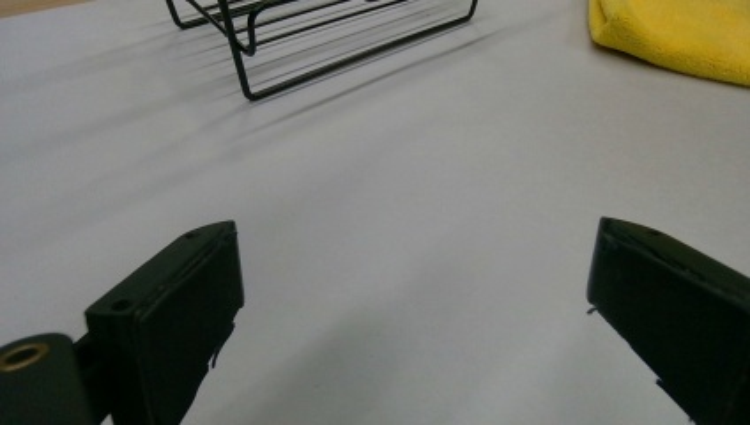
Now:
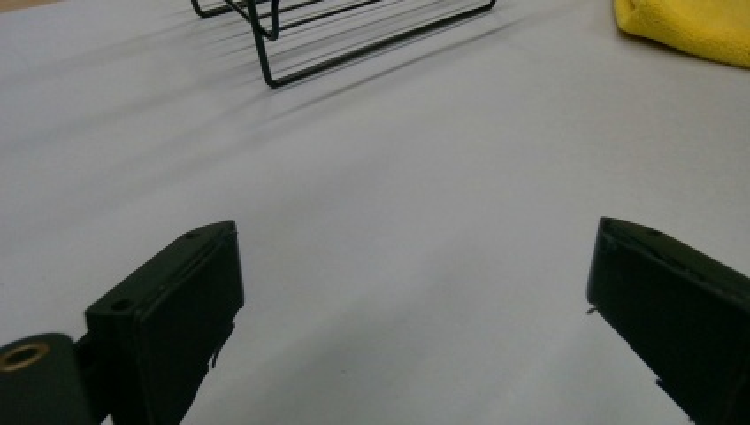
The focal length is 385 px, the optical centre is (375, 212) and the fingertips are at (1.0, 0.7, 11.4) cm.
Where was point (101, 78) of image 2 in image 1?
[79, 91]
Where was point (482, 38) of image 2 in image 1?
[460, 49]
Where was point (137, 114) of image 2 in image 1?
[115, 127]
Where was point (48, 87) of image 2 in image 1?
[24, 100]
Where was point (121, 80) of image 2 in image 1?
[99, 93]
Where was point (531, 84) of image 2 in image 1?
[507, 95]
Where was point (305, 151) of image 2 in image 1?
[284, 164]
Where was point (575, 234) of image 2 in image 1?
[563, 237]
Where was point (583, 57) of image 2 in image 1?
[558, 69]
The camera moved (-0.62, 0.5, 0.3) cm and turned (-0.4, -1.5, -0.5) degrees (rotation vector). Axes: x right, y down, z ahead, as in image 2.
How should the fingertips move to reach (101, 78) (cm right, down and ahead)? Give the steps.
Match in image 1: (79, 91)
Lens distortion: small
With the camera's turn undone = (79, 91) rotated by (0.4, 1.5, 0.5) degrees = (95, 88)
Parallax in y = 88 - 78 = 10 px
Pixels from centre = 88 - 212 = -124 px
Depth = (focal length · move down - pixels from centre · move ahead) / parallax = (385 · 0.5 - (-124) · 0.3) / 10 = (192.5 - (-37.2)) / 10 = 229.7 / 10 = 23.0 cm
Right of the camera ≈ -16.6 cm
Down from the camera ≈ -8.1 cm
From the fingertips = (right, down, depth) - fingertips = (-16.6, -8.1, 23.0) - (1.0, 0.7, 11.4) = (-17.6, -8.8, 11.6) cm
Would closing now pinch that exact spot? no
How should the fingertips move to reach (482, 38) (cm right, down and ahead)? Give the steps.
Match in image 1: (460, 49)
Lens distortion: small, but there's too little parallax to triangulate reliably
Depth ≈ 27.5 cm
Right of the camera ≈ 7.6 cm
Down from the camera ≈ -12.6 cm
From the fingertips = (right, down, depth) - fingertips = (7.6, -12.6, 27.5) - (1.0, 0.7, 11.4) = (6.6, -13.3, 16.1) cm
Would closing now pinch that exact spot? no
